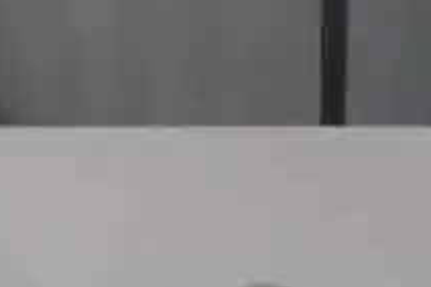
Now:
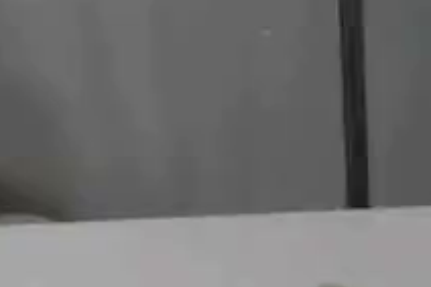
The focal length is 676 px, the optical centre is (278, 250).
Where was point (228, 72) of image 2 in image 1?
out of view
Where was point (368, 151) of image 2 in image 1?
[347, 50]
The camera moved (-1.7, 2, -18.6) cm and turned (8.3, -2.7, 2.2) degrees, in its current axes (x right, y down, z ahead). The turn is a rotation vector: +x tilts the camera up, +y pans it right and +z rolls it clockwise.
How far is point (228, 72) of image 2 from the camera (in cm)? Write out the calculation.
In image 1: out of view, so can't triangulate
Depth by eye ≈ 180.1 cm
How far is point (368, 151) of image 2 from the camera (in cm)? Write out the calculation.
In image 1: (347, 50)
Lens distortion: small
Corrected for the turn = (347, 50) rotated by (-8.3, 2.7, -2.2) degrees = (371, 149)
Parallax in x = 371 - 368 = 3 px, too small to triangulate
Depth by eye ≈ 186.2 cm
